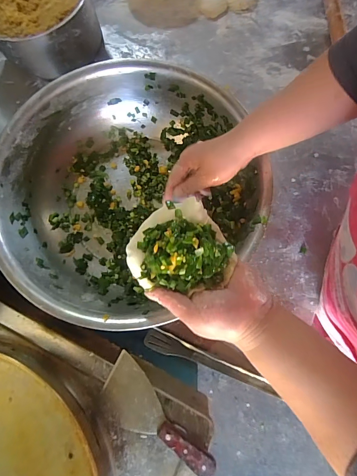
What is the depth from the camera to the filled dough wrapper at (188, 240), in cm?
33.5
